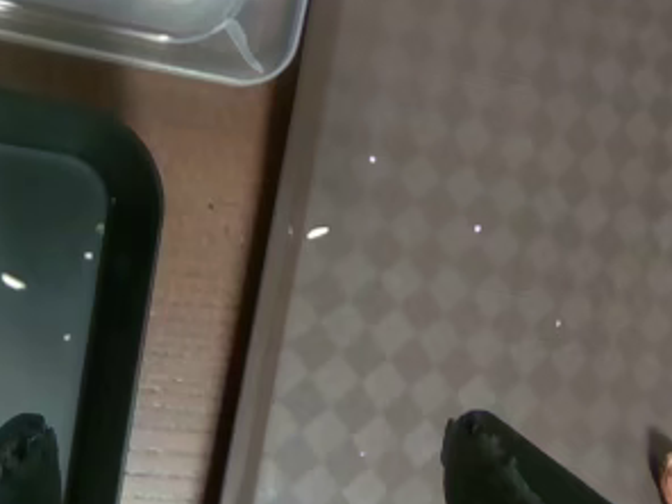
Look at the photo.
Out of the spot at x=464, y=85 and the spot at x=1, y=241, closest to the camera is the spot at x=1, y=241.
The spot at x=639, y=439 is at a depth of 29.3 centimeters.
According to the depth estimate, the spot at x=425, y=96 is 25.4 centimeters from the camera.
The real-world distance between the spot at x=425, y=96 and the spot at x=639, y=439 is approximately 15.1 centimeters.
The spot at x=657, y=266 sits 29.4 centimeters from the camera.
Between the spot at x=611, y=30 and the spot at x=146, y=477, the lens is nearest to the spot at x=146, y=477.
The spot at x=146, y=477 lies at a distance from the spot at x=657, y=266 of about 20.1 centimeters.
